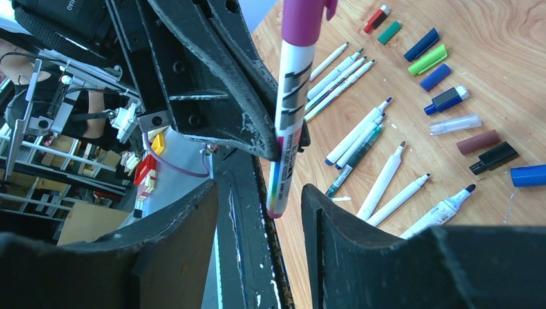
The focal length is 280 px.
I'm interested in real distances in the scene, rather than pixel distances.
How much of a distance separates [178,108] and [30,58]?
0.771 metres

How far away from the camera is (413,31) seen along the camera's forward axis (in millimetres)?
344

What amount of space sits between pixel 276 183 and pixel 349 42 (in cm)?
37.4

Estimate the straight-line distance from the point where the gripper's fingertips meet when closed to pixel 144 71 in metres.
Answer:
0.093

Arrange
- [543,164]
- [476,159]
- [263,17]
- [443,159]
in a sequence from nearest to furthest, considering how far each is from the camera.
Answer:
[543,164]
[476,159]
[443,159]
[263,17]

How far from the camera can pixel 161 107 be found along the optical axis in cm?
16.9

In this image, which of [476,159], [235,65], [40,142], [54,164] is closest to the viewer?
[235,65]

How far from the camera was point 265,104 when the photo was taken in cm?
11.7

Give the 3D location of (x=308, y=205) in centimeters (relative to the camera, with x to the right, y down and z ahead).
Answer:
(1.5, 2.0, 10.7)

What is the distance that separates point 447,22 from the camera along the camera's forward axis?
1.028 feet

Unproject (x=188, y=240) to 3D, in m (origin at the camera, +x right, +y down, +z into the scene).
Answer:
(-0.027, 0.029, 0.090)

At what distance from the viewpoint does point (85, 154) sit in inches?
158.27

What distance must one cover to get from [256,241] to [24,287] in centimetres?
40.5

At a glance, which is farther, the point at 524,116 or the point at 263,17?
the point at 263,17

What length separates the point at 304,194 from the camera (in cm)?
12.3

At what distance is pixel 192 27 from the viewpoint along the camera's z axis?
0.124 m

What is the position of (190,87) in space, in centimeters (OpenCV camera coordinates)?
(-4.5, -3.7, 15.5)

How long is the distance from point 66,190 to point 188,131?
526.1cm

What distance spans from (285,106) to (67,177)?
5.009 meters

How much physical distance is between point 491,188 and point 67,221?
3.706m

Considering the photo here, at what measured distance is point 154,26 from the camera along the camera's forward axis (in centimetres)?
13.9

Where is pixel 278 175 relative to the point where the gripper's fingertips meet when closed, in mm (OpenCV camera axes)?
(9, -8, -29)

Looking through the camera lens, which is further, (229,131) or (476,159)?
(476,159)

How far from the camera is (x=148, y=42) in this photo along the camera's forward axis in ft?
0.476

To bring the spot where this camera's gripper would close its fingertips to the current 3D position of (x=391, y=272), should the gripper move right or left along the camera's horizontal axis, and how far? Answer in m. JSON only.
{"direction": "right", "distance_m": 0.025}

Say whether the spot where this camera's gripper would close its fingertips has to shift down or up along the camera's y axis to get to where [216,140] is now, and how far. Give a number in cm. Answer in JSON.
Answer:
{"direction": "up", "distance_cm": 2.4}

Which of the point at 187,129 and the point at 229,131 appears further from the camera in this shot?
the point at 187,129
